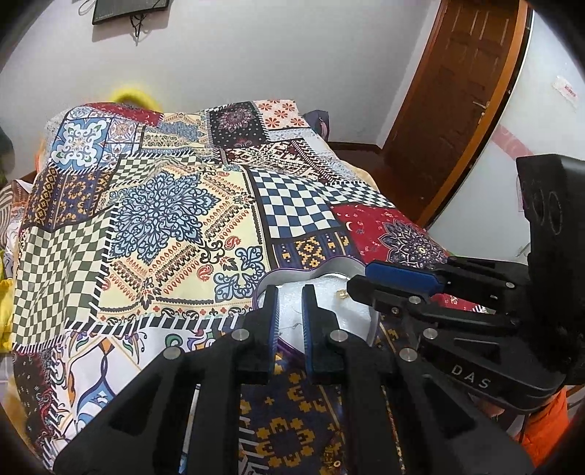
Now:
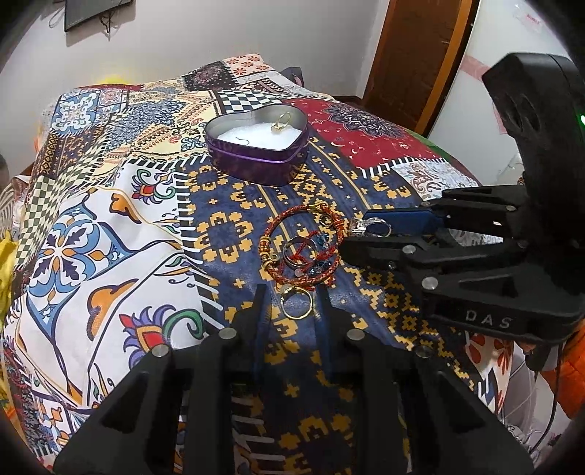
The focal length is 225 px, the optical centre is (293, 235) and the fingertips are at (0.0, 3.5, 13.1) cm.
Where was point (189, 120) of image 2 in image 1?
[221, 237]
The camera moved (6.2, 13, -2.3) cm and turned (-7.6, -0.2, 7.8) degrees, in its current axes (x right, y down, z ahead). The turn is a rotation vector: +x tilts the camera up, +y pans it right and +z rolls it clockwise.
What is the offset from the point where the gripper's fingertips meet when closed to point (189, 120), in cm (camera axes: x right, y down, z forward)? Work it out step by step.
Same point in image 1: (221, 237)
Lens distortion: too large to triangulate
Depth by eye: about 23.7 cm
Right of the camera: about -13.2 cm
Down from the camera: about -14.6 cm
From the fingertips = (right, down, depth) - fingertips = (-13.2, -14.6, 23.7) - (0.0, 3.5, 13.1) = (-13.2, -18.1, 10.6) cm
Between the fingers? no
